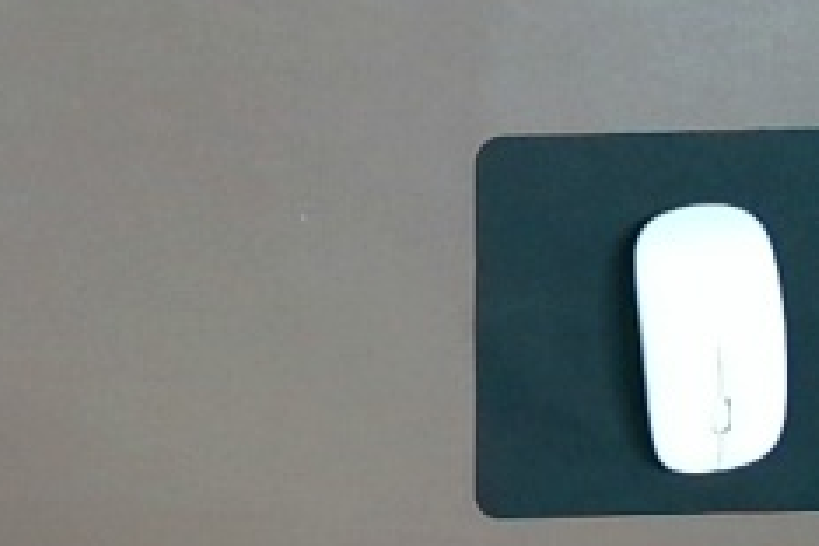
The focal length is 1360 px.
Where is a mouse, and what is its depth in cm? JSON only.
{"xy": [708, 281], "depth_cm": 55.3}
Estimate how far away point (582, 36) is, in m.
0.549
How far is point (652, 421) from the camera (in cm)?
56.2
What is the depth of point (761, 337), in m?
0.555
